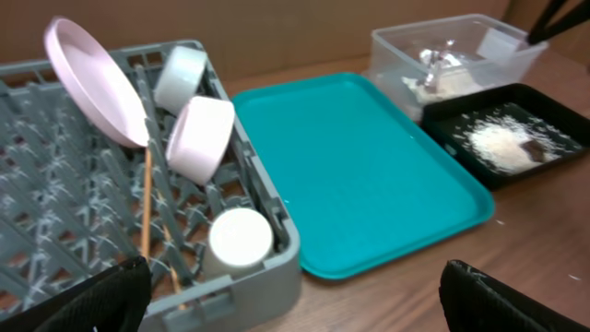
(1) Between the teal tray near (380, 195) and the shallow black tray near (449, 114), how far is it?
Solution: 0.256 m
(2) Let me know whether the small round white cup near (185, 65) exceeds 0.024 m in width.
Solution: Yep
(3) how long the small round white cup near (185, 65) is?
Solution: 0.102 m
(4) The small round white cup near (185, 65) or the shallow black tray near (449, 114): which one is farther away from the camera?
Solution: The shallow black tray
